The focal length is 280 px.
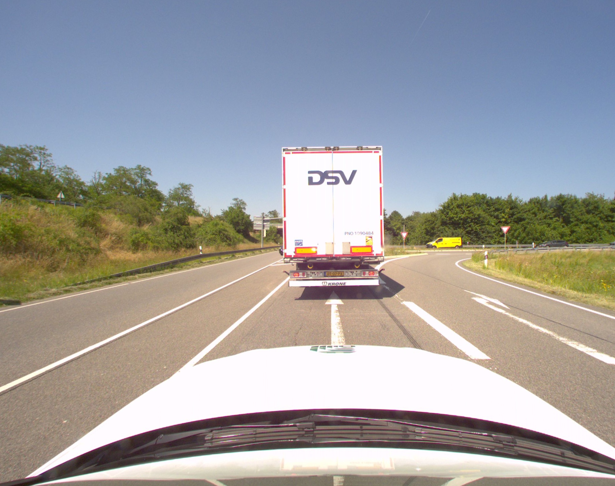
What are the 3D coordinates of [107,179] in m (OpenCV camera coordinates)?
(-39.88, -12.71, 59.03)

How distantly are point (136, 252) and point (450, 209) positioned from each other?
51.0 m

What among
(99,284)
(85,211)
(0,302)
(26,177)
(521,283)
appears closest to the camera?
(0,302)

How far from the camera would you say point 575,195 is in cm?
4924

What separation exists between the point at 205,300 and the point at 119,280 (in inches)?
261

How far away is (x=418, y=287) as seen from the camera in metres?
8.76

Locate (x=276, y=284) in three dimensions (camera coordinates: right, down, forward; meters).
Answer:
(-1.09, 1.48, 10.31)

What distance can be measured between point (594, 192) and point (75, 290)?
8323cm

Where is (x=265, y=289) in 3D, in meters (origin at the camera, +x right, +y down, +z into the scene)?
(-1.32, 1.49, 9.20)

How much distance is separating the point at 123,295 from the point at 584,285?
15205 mm

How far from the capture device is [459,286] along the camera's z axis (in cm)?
886

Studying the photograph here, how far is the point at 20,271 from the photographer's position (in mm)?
12667

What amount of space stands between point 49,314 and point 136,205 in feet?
89.5

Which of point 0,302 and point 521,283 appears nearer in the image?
point 0,302

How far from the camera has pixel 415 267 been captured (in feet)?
51.3

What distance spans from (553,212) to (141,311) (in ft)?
220

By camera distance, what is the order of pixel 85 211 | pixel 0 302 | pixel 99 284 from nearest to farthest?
pixel 0 302, pixel 99 284, pixel 85 211

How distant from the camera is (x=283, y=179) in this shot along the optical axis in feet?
22.7

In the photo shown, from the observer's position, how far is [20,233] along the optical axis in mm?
14245

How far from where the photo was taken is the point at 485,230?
47.3m

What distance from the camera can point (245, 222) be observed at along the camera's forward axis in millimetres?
72955

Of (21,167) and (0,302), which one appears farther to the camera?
(21,167)

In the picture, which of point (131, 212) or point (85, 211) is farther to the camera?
point (131, 212)
